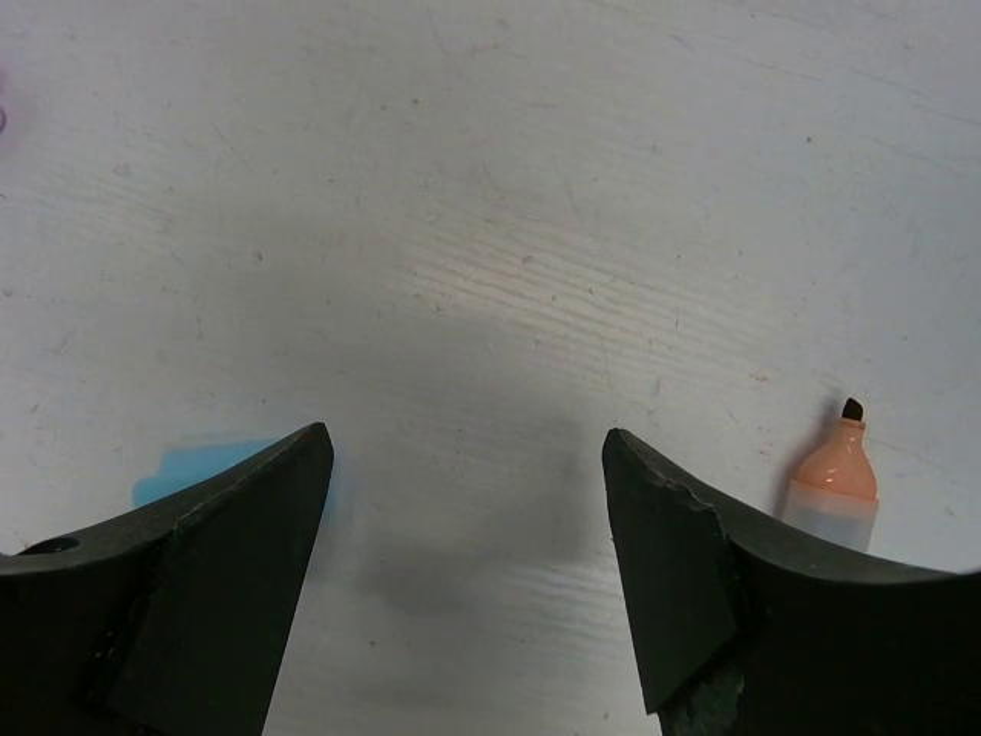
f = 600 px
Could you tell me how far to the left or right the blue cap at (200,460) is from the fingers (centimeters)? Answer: 7.2 to the left
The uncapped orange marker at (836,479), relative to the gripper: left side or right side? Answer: right
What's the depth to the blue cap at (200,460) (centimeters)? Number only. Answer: 16.1
